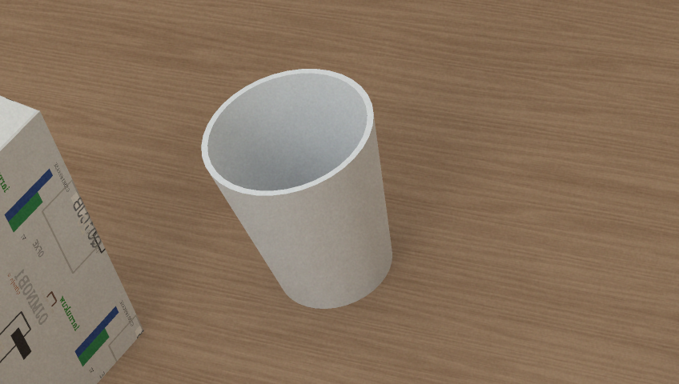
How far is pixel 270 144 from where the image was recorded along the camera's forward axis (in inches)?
40.33

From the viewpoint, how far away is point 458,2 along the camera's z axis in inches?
45.53

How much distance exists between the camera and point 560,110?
1.079 m

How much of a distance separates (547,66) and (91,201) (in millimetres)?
249

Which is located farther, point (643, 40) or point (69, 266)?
point (643, 40)

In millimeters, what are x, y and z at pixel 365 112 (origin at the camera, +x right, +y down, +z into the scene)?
(12, -37, 983)

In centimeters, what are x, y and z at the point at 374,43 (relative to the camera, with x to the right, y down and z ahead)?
(1.9, -8.0, 115.0)

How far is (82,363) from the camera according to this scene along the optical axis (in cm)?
101.2

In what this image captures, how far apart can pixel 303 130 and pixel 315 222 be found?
71 mm

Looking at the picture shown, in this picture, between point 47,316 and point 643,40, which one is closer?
point 47,316

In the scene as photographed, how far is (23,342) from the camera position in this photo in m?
0.974

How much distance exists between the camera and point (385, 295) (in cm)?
102.1

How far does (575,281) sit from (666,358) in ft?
0.216

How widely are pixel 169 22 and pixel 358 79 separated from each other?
134 millimetres

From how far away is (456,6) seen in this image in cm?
115.5

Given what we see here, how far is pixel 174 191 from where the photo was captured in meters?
1.107

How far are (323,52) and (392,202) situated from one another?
0.418 ft

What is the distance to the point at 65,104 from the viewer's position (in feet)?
3.862

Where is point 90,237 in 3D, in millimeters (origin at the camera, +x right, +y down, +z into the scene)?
(-116, 21, 989)

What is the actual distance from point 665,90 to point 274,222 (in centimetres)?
22.9
